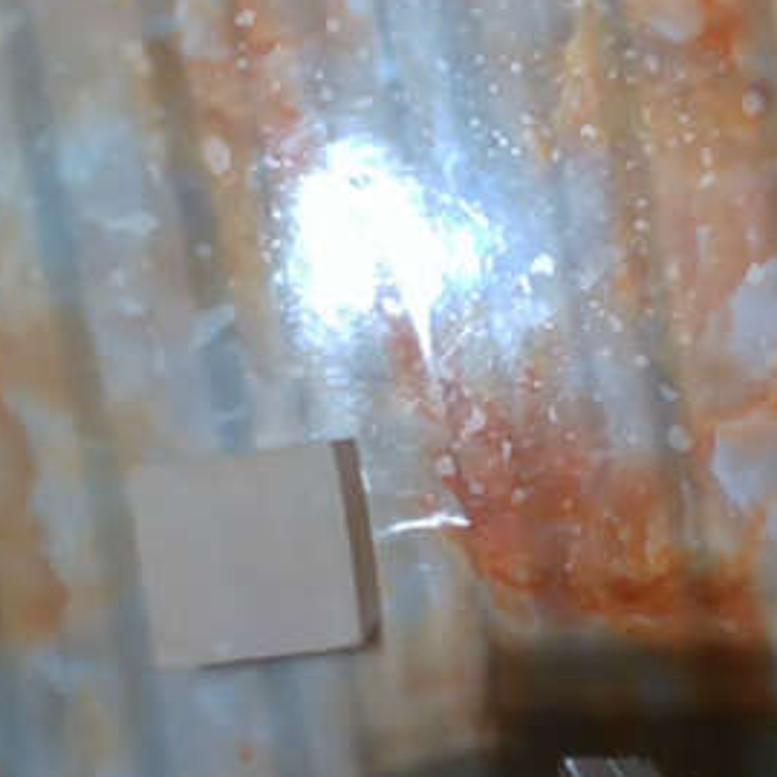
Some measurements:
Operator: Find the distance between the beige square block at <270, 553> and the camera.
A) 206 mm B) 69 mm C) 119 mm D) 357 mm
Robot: D)
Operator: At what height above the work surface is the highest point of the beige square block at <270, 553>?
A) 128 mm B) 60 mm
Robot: B)
